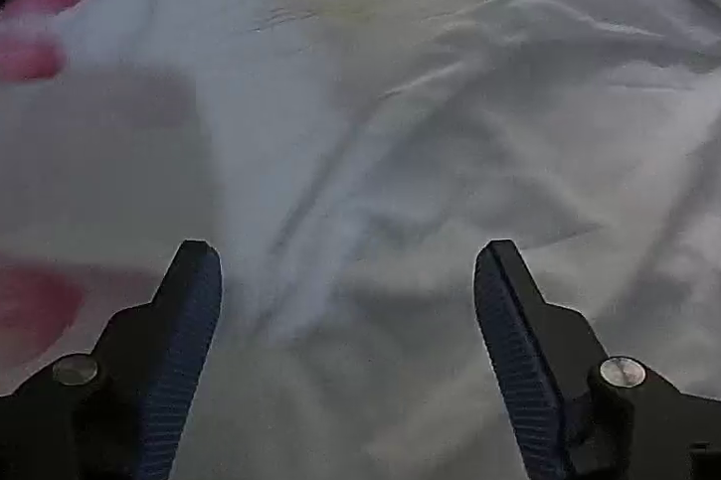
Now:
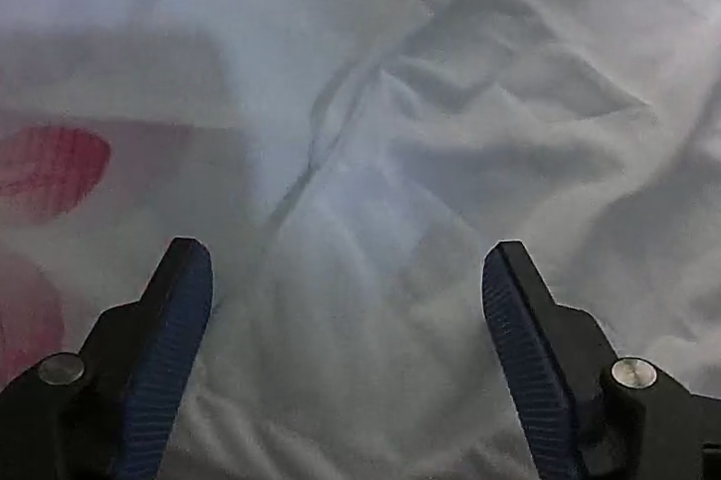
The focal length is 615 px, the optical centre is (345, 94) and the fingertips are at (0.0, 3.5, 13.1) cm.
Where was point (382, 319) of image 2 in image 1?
[334, 456]
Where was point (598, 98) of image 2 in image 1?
[556, 224]
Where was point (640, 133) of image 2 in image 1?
[599, 259]
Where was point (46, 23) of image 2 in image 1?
[16, 153]
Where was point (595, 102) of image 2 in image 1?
[553, 228]
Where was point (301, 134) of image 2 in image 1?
[259, 277]
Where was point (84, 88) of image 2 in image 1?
[53, 226]
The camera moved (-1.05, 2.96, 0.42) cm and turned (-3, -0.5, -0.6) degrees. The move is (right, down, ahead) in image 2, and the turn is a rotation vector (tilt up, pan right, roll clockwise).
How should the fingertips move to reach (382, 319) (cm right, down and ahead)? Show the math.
Same point in image 1: (334, 456)
Lens distortion: too large to triangulate
Estimated depth ≈ 12.3 cm
Right of the camera ≈ 0.8 cm
Down from the camera ≈ 4.7 cm
Offset = (right, down, depth) - fingertips = (0.8, 4.7, 12.3) - (0.0, 3.5, 13.1) = (0.8, 1.2, -0.8) cm
Between the fingers? maybe
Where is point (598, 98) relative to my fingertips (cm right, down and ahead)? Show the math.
Same point in image 1: (556, 224)
Lens distortion: too large to triangulate
Estimated depth ≈ 17.4 cm
Right of the camera ≈ 7.6 cm
Down from the camera ≈ 0.1 cm
Offset = (right, down, depth) - fingertips = (7.6, 0.1, 17.4) - (0.0, 3.5, 13.1) = (7.6, -3.4, 4.3) cm
Between the fingers? no
